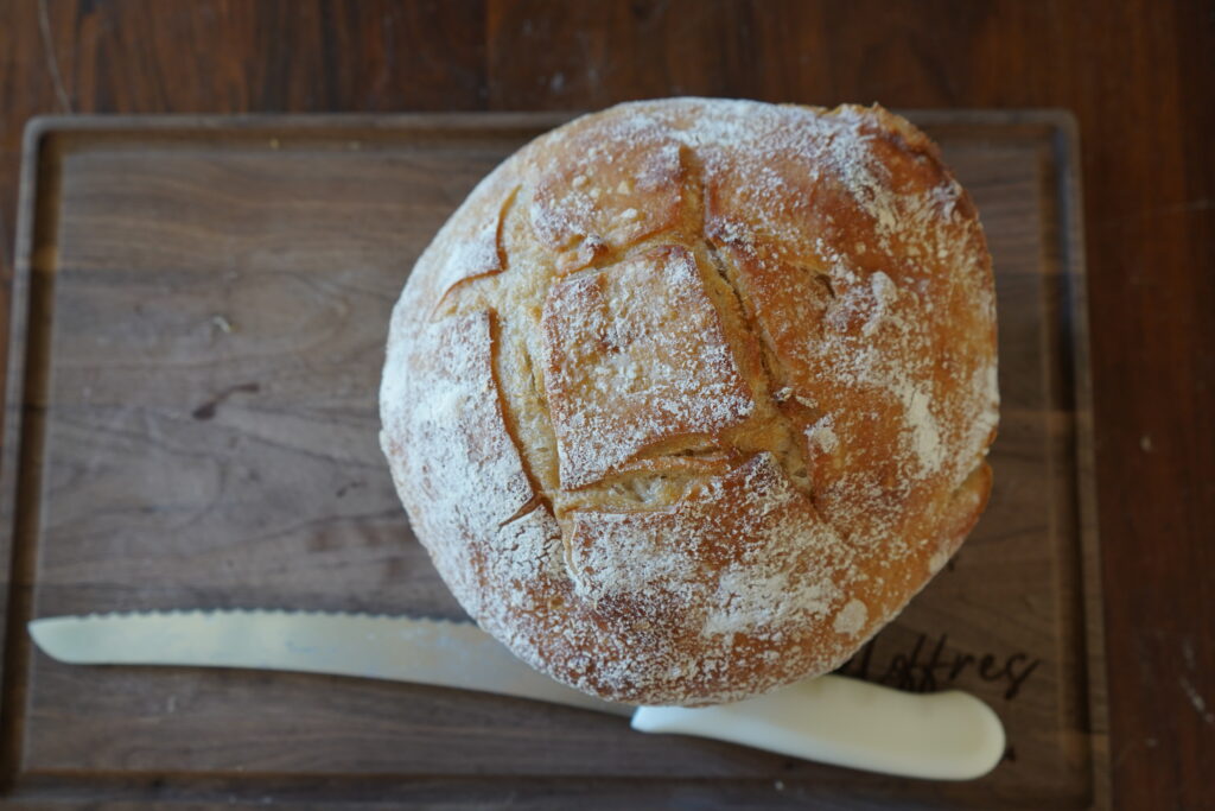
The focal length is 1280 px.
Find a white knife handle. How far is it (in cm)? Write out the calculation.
Location: (851, 727)
Edges: (636, 713), (1004, 739)
Size in pixels = sqrt((1004 - 636)^2 + (739 - 713)^2) = 369 px
Real size: about 14.0 cm
Depth = focal length * real size / size in pixels = 1280 * 14.0 / 369 = 48.6 cm
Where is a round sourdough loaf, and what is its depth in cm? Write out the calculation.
Location: (697, 391)
Edges: (458, 595), (954, 182)
Size in pixels = sqrt((954 - 458)^2 + (595 - 182)^2) = 645 px
Real size: about 20.7 cm
Depth = focal length * real size / size in pixels = 1280 * 20.7 / 645 = 41.1 cm
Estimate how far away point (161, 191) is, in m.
0.54
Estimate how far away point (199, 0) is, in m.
0.56
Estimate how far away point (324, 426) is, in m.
0.52
